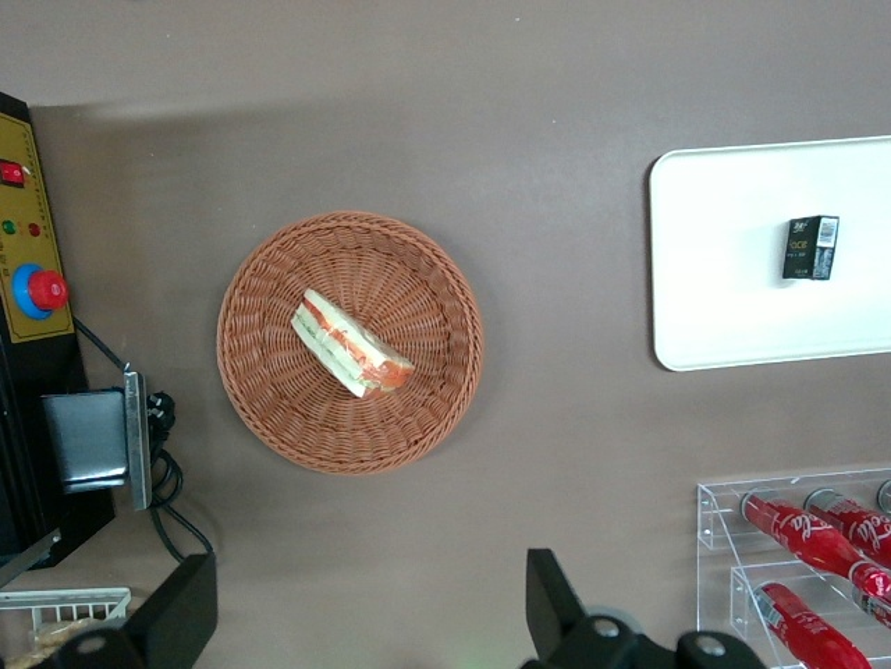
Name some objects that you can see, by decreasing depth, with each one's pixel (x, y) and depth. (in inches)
clear plastic bin: [734, 558], 27.7 in
white plastic basket: [103, 604], 25.9 in
white tray: [720, 216], 25.8 in
round wicker basket: [382, 271], 24.8 in
small black box: [809, 250], 24.3 in
red bottle: [869, 531], 23.2 in
red bottle: [812, 540], 22.6 in
wrapped sandwich: [362, 363], 22.2 in
red bottle: [815, 643], 21.7 in
black yellow control box: [39, 351], 21.6 in

